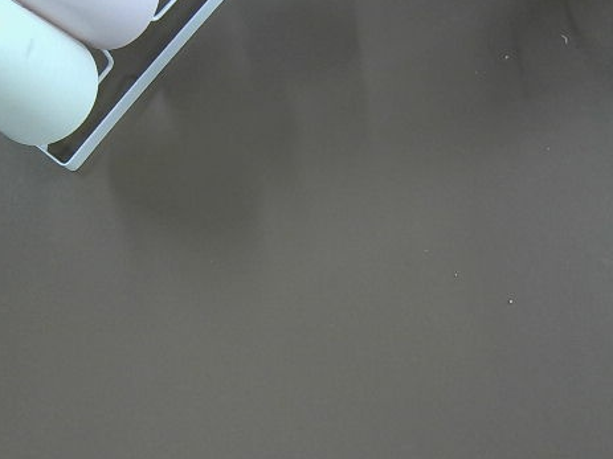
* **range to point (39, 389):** 18 inches
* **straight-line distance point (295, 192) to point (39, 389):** 9 inches
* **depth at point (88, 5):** 15 inches
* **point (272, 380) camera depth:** 17 inches
